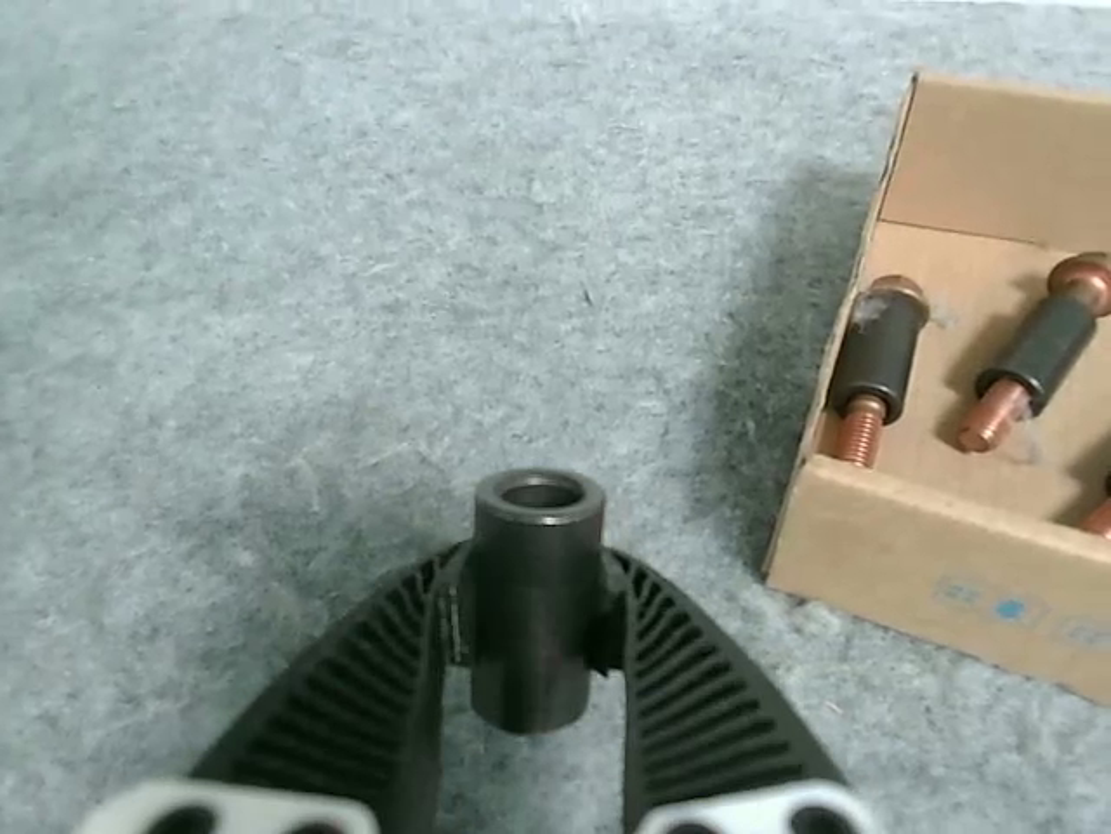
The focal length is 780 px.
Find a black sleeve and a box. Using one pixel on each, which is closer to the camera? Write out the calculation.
Black sleeve: pixel (533, 589), depth ≈ 11.3 cm
Box: pixel (938, 548), depth ≈ 14.5 cm
Compare the depths: 11.3 < 14.5
Closer: black sleeve
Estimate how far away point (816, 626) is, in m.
0.181
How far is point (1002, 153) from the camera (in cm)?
22.9
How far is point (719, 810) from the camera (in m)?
0.074
